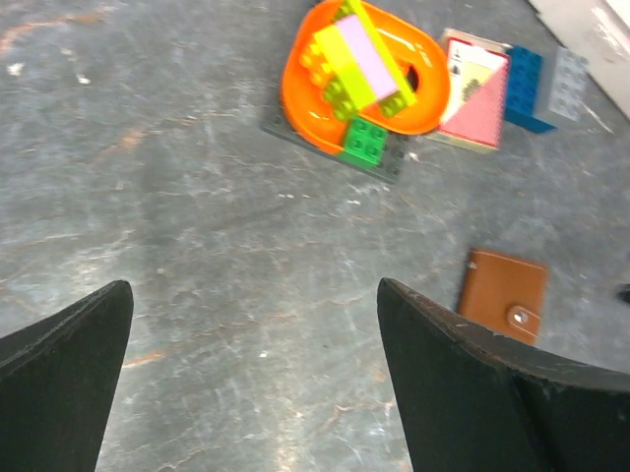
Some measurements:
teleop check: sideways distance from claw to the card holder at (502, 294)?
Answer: Right: 0.224 meters.
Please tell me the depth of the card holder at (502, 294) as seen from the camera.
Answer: 0.383 meters.
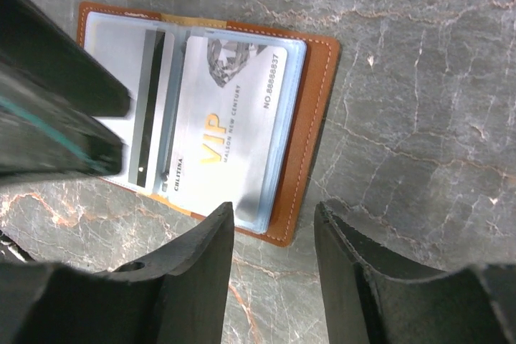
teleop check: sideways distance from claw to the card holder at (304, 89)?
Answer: Right: 0.015 meters.
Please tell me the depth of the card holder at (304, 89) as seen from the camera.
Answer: 0.148 meters.
